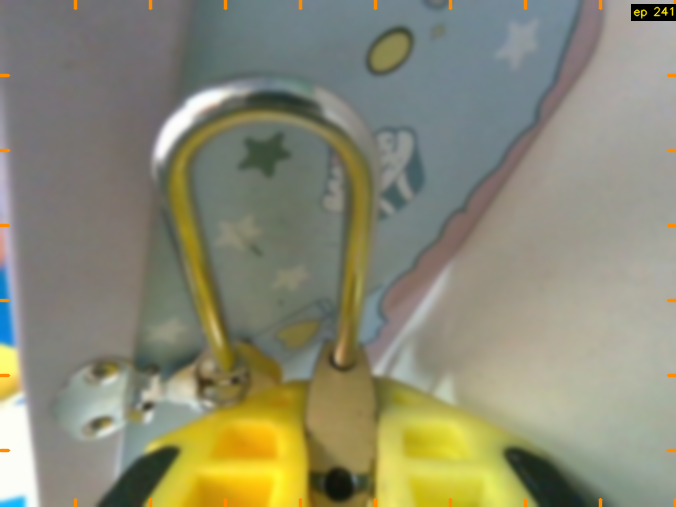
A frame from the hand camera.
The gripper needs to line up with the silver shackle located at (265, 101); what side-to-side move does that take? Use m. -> 0.01 meters to the left
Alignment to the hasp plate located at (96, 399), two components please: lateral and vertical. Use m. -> 0.05 meters to the left, 0.01 meters up
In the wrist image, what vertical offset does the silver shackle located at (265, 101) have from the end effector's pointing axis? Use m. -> 0.07 meters up
